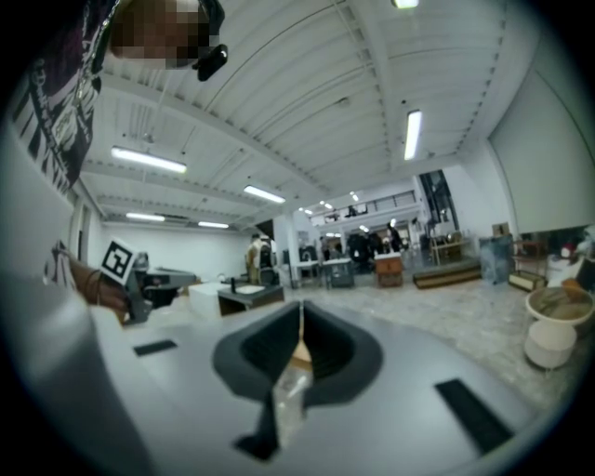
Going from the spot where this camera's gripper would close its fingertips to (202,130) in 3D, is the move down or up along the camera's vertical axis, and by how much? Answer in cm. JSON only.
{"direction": "up", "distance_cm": 151.7}

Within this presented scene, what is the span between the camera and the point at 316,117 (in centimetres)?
161.6

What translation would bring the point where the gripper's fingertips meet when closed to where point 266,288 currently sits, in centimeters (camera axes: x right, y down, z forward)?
(-42.4, 61.5, 151.9)

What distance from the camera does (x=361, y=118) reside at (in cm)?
162.8

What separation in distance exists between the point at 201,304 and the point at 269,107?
367.6 centimetres

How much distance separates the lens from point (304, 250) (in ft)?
15.475

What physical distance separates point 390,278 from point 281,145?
374.4 cm

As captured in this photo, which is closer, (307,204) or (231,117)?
(231,117)

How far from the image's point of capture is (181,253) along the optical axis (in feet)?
15.196

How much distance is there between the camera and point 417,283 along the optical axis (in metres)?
2.454

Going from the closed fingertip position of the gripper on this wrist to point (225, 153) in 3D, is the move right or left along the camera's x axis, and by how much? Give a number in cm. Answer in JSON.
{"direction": "left", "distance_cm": 130.5}

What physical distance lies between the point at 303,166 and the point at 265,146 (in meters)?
1.000

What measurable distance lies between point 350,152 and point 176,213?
5204 millimetres

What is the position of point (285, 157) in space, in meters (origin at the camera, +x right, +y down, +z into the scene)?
(-0.295, -1.465, 2.448)

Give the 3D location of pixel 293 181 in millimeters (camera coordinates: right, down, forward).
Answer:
(-205, -1341, 3407)

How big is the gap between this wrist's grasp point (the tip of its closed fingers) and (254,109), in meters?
2.137

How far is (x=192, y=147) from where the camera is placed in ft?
5.503

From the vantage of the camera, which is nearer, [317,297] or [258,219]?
[317,297]

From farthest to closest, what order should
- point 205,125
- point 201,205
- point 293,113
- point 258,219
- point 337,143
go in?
1. point 258,219
2. point 201,205
3. point 337,143
4. point 293,113
5. point 205,125

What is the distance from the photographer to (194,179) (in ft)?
8.304

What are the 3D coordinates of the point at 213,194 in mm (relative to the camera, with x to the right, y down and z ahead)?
(-2226, -1007, 3119)

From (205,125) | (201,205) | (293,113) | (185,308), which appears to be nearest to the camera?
(205,125)

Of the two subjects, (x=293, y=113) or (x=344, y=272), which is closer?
(x=293, y=113)

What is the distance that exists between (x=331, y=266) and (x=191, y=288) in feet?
12.393

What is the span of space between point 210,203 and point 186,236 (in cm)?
248.8

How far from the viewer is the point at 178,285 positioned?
218 mm

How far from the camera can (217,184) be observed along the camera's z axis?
9.625ft
